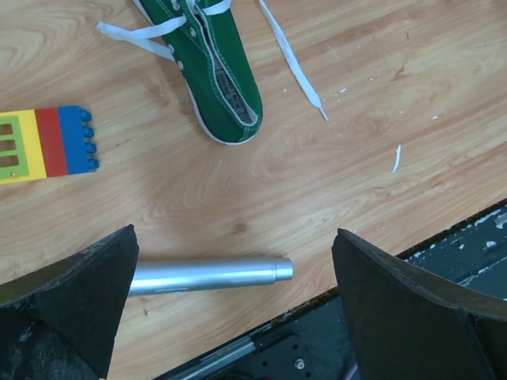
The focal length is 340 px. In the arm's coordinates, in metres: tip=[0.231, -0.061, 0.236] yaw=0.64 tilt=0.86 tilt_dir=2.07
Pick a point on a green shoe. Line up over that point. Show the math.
Green shoe: pixel (195, 25)
Where the gripper would land: (201, 199)
Offset right in the picture ≈ -0.011 m
Offset up in the picture ≈ 0.158 m
Picture right, in the arm's axes = (cos(yaw), sin(yaw)) = (cos(0.64), sin(0.64)) = (0.802, 0.597)
Picture up, in the arm's axes = (-sin(yaw), cos(yaw)) = (-0.597, 0.802)
Move = offset right · picture right + offset up · picture up = -0.011 · (0.802, 0.597) + 0.158 · (-0.597, 0.802) = (-0.103, 0.120) m
New position = tip + move = (0.231, -0.061) + (-0.103, 0.120) = (0.128, 0.059) m
Length of the move = √((-0.103)² + 0.120²) = 0.158 m
Lined up before the move (within 0.02 m)? 0.158 ≥ 0.02, so no
